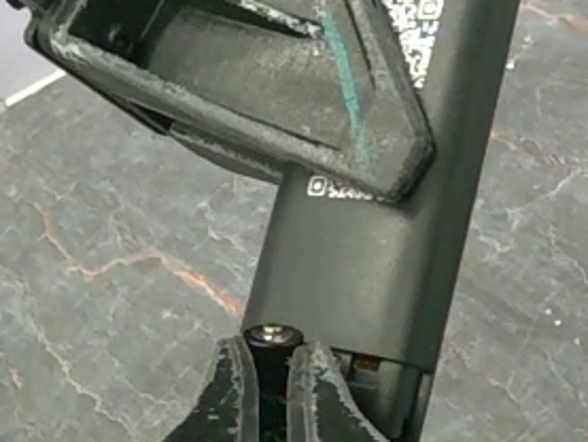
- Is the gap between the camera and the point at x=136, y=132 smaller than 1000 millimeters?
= yep
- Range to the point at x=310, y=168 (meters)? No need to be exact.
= 0.17
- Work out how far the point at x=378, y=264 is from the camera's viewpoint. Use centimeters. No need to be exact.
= 16
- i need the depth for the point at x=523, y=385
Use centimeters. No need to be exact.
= 40
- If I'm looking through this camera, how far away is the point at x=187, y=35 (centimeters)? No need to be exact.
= 19
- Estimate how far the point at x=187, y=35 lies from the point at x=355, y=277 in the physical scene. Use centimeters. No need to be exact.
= 7
